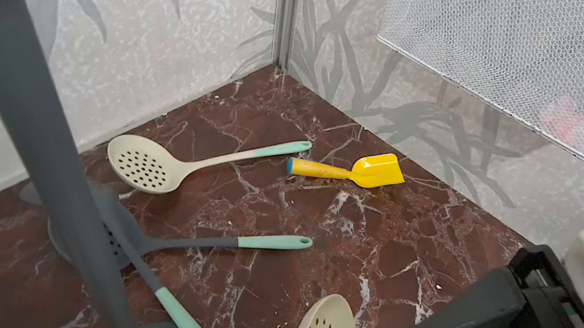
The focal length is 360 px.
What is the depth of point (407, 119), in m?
0.735
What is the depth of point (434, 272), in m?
0.547
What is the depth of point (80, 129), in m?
0.563
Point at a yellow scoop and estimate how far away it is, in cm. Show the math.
Location: (377, 170)
Edges: (295, 174), (400, 170)
Apparent size = sqrt((400 - 295)^2 + (174 - 170)^2) = 105 px
Real size ≈ 18.6 cm
Depth = focal length * real size / apparent size = 360 * 18.6 / 105 = 63.8 cm
